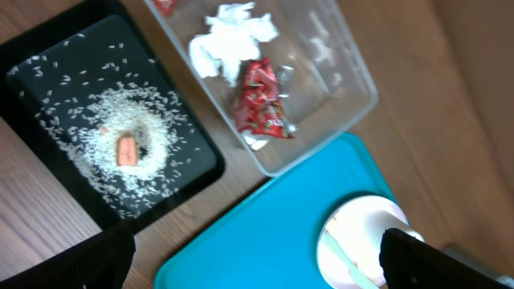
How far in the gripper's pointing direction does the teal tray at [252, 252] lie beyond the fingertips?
9.5 inches or so.
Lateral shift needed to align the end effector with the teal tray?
0.4 inches left to line up with the teal tray.
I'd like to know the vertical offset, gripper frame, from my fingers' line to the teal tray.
A correction of 11.0 inches down.
